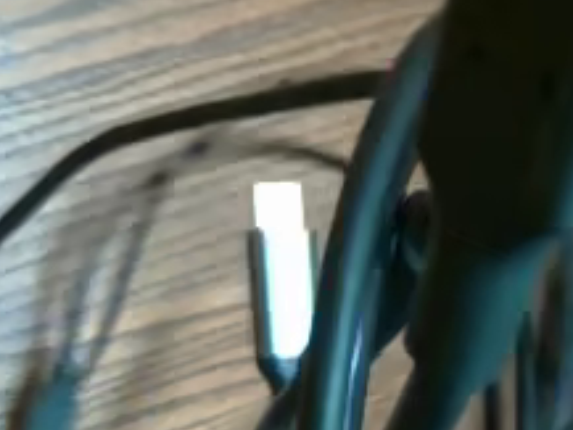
How far back from the lens is the pale connector at (281, 278)? Measure in centimetres. Answer in a sentence.
The camera depth at the pale connector at (281, 278) is 36cm.
If I drew a straight line from the pale connector at (281, 278) to point (56, 275), how long would it be? Measure in centimetres. Answer in a sentence.
The straight-line distance between the pale connector at (281, 278) and point (56, 275) is 9cm.
Camera-to-point (85, 302) range? Measure in centimetres. Answer in a sentence.
Point (85, 302) sits 32cm from the camera.
does the camera sit more than 15cm from point (91, 75)
Reply YES or NO.
YES.
Distance of point (117, 199) from camera < 16cm? Reply YES or NO.
NO.
In three-dimensional space, how far apart are point (85, 302) and point (154, 27)? Measure in centimetres. Answer in a sentence.
Between point (85, 302) and point (154, 27), the distance is 11cm.
